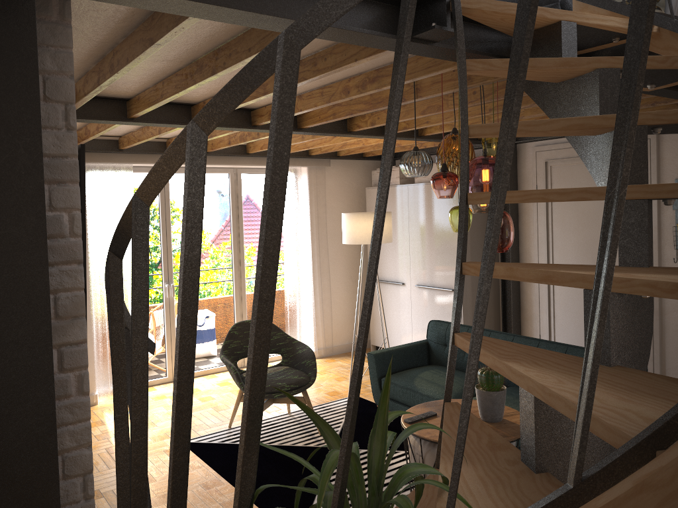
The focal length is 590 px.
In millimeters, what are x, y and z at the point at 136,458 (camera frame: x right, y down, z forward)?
(-479, 541, 1385)

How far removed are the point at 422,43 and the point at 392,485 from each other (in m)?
1.53

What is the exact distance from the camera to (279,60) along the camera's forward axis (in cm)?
102

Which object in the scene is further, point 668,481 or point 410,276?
point 410,276

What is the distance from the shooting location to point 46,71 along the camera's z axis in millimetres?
1525

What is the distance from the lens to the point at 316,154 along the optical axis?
660 centimetres

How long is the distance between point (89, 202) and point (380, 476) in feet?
16.1

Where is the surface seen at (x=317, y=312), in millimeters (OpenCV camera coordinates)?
(-252, 980, 6883)

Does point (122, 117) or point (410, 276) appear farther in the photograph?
point (410, 276)

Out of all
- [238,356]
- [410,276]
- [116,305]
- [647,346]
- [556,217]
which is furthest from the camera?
[410,276]

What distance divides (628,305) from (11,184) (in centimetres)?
155

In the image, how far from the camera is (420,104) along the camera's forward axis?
13.4 feet

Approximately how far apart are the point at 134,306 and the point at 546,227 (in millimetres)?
4993

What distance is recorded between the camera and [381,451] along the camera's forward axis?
3.92ft

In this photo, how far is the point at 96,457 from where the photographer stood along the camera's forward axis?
429cm

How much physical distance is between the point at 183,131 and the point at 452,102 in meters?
2.94

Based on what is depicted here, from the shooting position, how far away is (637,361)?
1543mm

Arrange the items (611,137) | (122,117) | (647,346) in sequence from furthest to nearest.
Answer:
(122,117), (611,137), (647,346)

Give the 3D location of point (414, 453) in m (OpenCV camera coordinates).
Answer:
(0.39, 1.15, 3.02)

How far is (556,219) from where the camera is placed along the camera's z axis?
560cm

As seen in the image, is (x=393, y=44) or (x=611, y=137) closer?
(x=611, y=137)

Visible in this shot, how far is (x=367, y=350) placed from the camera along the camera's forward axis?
23.7 feet

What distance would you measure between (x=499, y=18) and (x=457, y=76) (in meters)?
0.98
